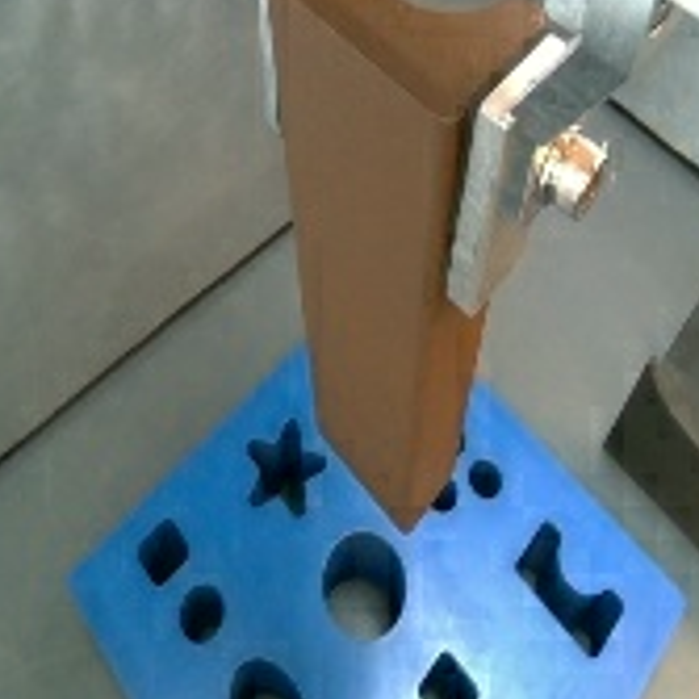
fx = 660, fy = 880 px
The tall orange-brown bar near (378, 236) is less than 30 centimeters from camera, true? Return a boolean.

True

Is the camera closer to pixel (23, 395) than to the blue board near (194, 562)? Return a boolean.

False

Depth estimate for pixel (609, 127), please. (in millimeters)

590 millimeters

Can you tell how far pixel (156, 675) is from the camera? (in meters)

0.319 meters

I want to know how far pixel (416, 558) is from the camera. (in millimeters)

352 millimeters

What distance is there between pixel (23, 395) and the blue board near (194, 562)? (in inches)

6.2 inches

